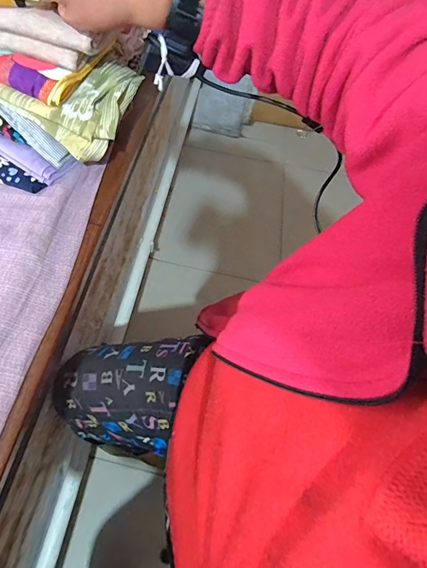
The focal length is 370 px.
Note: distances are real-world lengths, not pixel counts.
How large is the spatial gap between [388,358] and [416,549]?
82 mm

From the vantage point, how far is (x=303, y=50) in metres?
0.324

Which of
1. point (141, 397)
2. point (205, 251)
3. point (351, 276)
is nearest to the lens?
point (351, 276)

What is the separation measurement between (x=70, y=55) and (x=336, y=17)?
0.935 ft

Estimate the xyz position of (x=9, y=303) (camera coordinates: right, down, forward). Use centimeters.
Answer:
(-21.7, 1.6, 36.7)

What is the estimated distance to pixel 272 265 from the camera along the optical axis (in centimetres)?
132.0

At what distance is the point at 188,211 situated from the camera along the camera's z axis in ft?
4.402

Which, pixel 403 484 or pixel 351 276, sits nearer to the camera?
pixel 403 484

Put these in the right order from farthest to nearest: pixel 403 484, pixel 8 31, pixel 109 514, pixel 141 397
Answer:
pixel 109 514 > pixel 141 397 > pixel 8 31 > pixel 403 484

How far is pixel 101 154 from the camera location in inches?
17.43

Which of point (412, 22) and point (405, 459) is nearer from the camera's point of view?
point (405, 459)

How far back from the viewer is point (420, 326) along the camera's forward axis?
181 mm

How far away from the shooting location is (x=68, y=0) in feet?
1.051

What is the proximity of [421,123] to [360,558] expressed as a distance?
0.825 ft

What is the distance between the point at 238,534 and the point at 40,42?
0.501 meters

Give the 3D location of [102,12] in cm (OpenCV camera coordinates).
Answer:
(-11.2, -27.3, 32.1)

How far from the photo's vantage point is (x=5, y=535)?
539 mm

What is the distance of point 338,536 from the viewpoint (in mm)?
219

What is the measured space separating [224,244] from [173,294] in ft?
0.873

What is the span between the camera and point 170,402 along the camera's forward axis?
1.861 ft

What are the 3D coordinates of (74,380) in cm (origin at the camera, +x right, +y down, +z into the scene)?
(-22.3, 14.1, 57.8)
